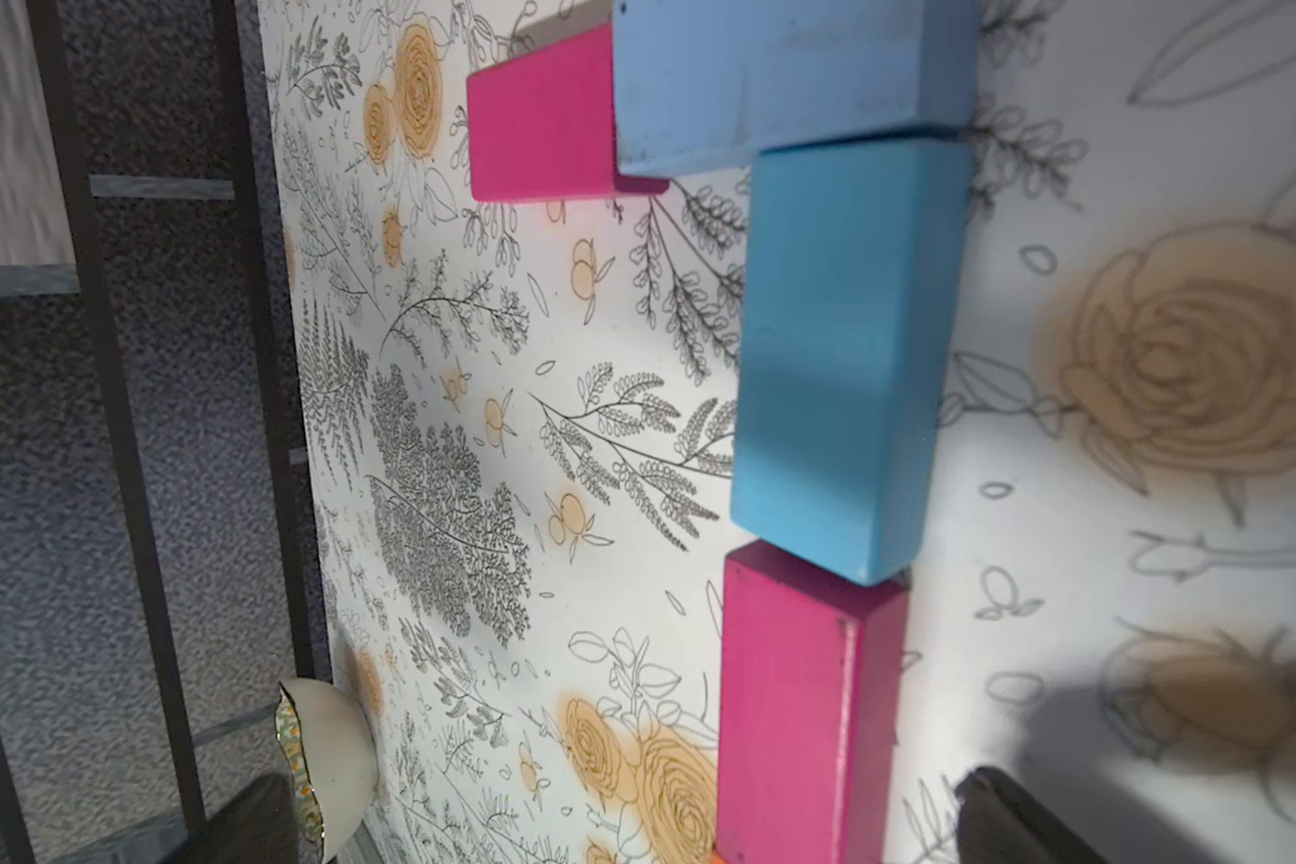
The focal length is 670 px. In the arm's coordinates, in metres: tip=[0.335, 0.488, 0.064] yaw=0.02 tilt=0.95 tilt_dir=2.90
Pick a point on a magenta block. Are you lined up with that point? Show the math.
Magenta block: at (806, 737)
Spot straight below the gripper: (791, 710)
Offset right in the image ≈ 0.004 m
Offset up in the image ≈ -0.003 m
Image right, in the arm's axes = (cos(yaw), sin(yaw)) = (cos(0.02), sin(0.02)) = (1.000, 0.020)
Image up, in the arm's axes = (-sin(yaw), cos(yaw)) = (-0.020, 1.000)
Move = offset right · image right + offset up · image up = 0.004 · (1.000, 0.020) + (-0.003) · (-0.020, 1.000) = (0.004, -0.003) m
Goal = tip + move = (0.335, 0.488) + (0.004, -0.003) = (0.339, 0.485) m
Distance to move = √(0.004² + (-0.003)²) = 0.005 m
Lined up (within 0.02 m)? 0.005 < 0.02, so yes
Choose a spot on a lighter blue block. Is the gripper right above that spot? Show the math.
Lighter blue block: at (842, 362)
Spot straight below the gripper: (791, 710)
Offset right in the image ≈ 0.004 m
Offset up in the image ≈ 0.057 m
Image right, in the arm's axes = (cos(yaw), sin(yaw)) = (cos(0.02), sin(0.02)) = (1.000, 0.020)
Image up, in the arm's axes = (-sin(yaw), cos(yaw)) = (-0.020, 1.000)
Move = offset right · image right + offset up · image up = 0.004 · (1.000, 0.020) + 0.057 · (-0.020, 1.000) = (0.003, 0.057) m
Goal = tip + move = (0.335, 0.488) + (0.003, 0.057) = (0.338, 0.545) m
Distance to move = √(0.003² + 0.057²) = 0.057 m
Lined up (within 0.02 m)? 0.057 ≥ 0.02, so no
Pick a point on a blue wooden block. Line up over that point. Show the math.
Blue wooden block: at (795, 62)
Spot straight below the gripper: (791, 710)
Offset right in the image ≈ -0.006 m
Offset up in the image ≈ 0.095 m
Image right, in the arm's axes = (cos(yaw), sin(yaw)) = (cos(0.02), sin(0.02)) = (1.000, 0.020)
Image up, in the arm's axes = (-sin(yaw), cos(yaw)) = (-0.020, 1.000)
Move = offset right · image right + offset up · image up = -0.006 · (1.000, 0.020) + 0.095 · (-0.020, 1.000) = (-0.008, 0.095) m
Goal = tip + move = (0.335, 0.488) + (-0.008, 0.095) = (0.327, 0.583) m
Distance to move = √((-0.008)² + 0.095²) = 0.095 m
Already lined up (within 0.02 m)? 0.095 ≥ 0.02, so no
